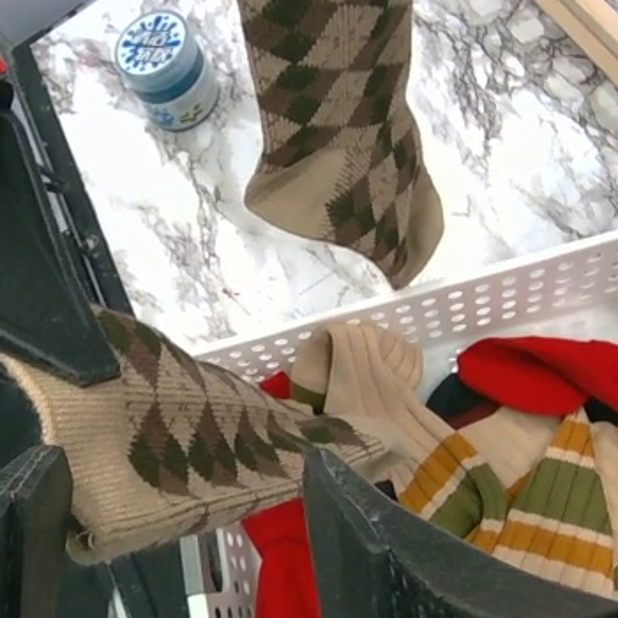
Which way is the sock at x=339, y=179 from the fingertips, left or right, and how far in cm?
Right 6.2 cm.
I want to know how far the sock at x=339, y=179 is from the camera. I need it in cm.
29.6 cm.
